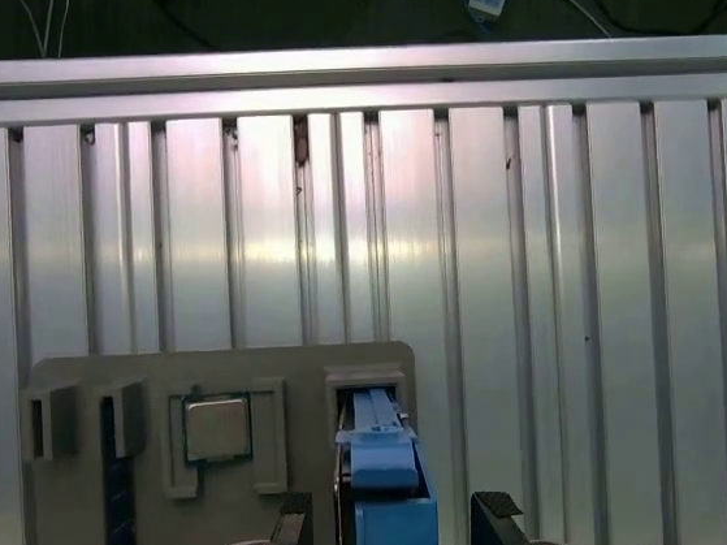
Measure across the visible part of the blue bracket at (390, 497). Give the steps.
Actual size ≈ 2.0 cm
Edges: (354, 503), (433, 492)
Size in the image = sqrt((433 - 354)^2 + (503 - 492)^2) = 80 px
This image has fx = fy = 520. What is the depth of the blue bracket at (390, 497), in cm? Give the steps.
Depth = focal length * actual size / size in the image = 520 * 2.0 / 80 = 13.0 cm
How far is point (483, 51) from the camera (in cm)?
29.4
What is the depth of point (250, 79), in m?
0.29
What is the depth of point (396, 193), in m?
0.29
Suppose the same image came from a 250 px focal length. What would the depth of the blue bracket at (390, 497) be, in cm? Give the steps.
Depth = focal length * actual size / size in the image = 250 * 2.0 / 80 = 6.2 cm
